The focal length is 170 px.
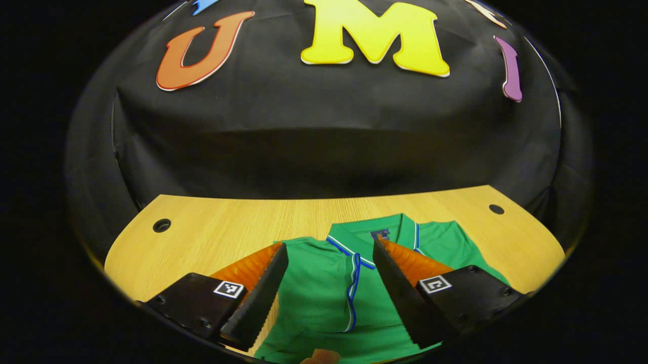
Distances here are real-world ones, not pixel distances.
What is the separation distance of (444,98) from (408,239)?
46.1 centimetres

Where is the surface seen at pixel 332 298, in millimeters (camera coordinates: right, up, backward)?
(15, -192, -183)

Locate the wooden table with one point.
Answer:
(212, 232)

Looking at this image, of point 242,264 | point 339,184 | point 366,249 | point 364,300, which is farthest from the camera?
point 339,184

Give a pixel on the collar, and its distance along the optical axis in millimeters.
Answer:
[371,235], 315 millimeters

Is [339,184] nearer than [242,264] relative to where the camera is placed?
No

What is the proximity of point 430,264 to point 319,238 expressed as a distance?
24.8 centimetres

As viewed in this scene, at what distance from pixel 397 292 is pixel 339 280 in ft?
0.560

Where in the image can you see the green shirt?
[324, 304]

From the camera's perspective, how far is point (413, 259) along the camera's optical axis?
95mm

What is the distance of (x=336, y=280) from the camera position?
0.214 metres

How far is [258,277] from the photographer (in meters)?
0.082

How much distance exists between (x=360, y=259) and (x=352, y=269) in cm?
2.8

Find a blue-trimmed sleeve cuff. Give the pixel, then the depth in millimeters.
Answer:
[353,288], 195 millimeters

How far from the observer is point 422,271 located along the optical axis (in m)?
0.077

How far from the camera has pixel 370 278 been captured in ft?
0.687

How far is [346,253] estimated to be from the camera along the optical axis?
0.270 meters

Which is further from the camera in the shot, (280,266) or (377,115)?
(377,115)

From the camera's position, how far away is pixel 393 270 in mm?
86

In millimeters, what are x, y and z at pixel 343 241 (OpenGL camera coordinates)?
(41, -129, -295)

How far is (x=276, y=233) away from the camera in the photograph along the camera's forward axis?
12.54 inches
